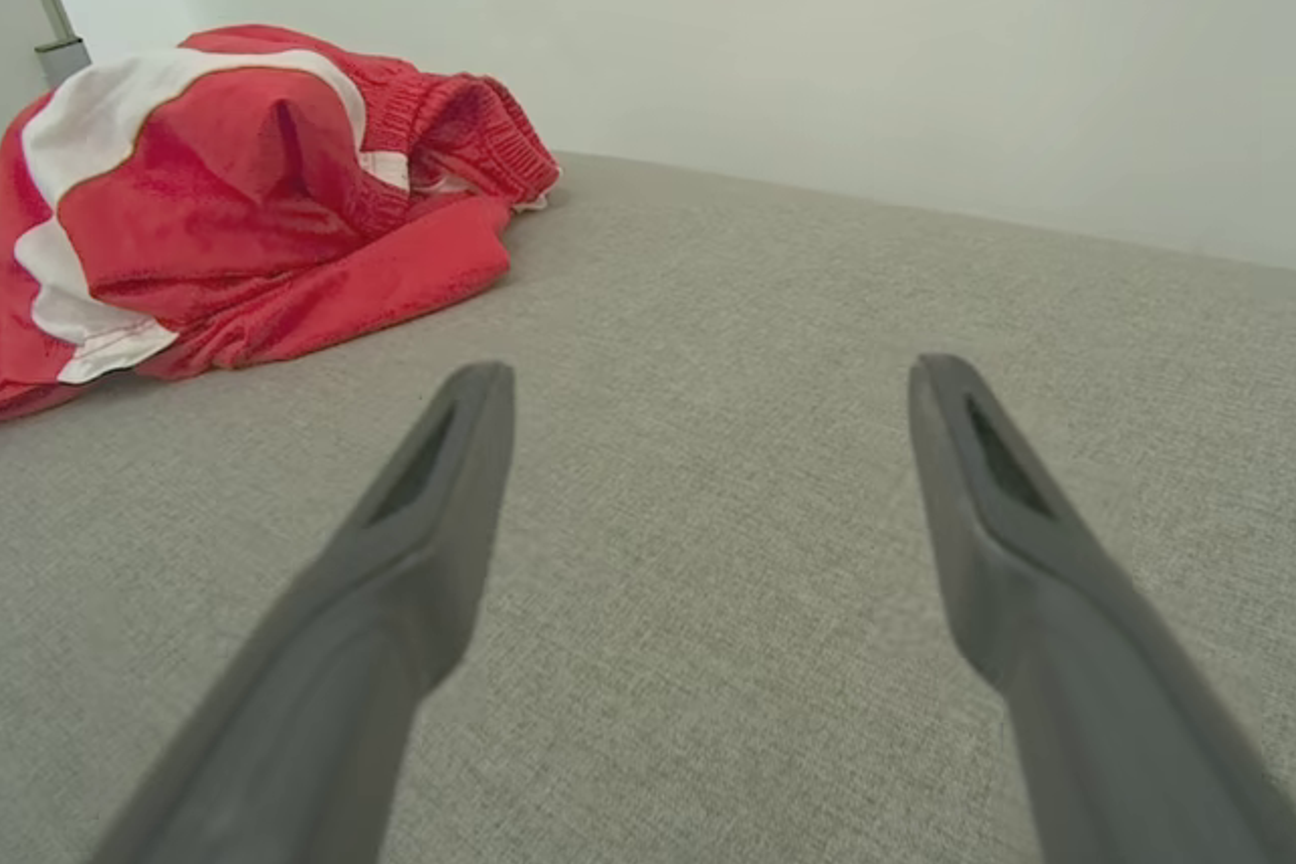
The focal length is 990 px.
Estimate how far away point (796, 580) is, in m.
0.240
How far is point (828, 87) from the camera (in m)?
0.641
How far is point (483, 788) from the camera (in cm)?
20.7
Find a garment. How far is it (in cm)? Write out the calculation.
Pixel: (265, 188)
Endpoints: (103, 64), (186, 377)
Span in the image = sqrt((186 - 103)^2 + (377 - 64)^2) = 324 px
Real span ≈ 11.9 cm
Depth = focal length * real span / span in the image = 990 * 11.9 / 324 = 36.4 cm
